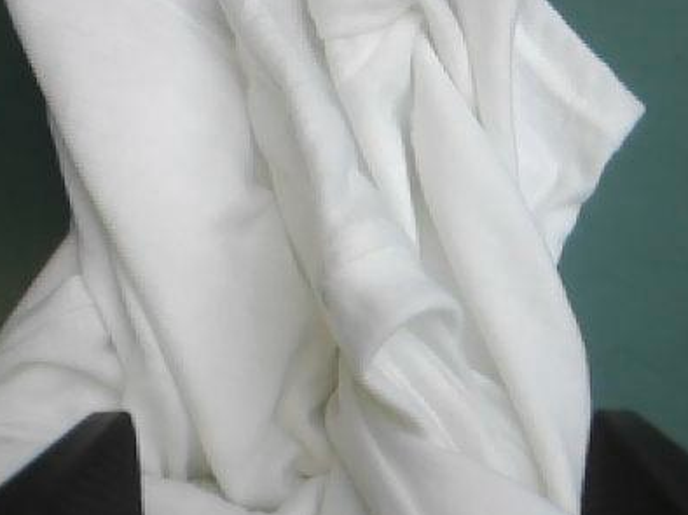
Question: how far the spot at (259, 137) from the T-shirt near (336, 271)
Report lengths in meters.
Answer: Approximately 0.045 meters.

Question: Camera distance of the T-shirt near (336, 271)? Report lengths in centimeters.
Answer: 22.4 centimeters, roughly.

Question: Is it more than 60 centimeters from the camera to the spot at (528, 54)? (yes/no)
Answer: No

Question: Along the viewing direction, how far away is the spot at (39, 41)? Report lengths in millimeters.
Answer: 222 millimeters from the camera.

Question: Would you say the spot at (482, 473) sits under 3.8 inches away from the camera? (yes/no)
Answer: No

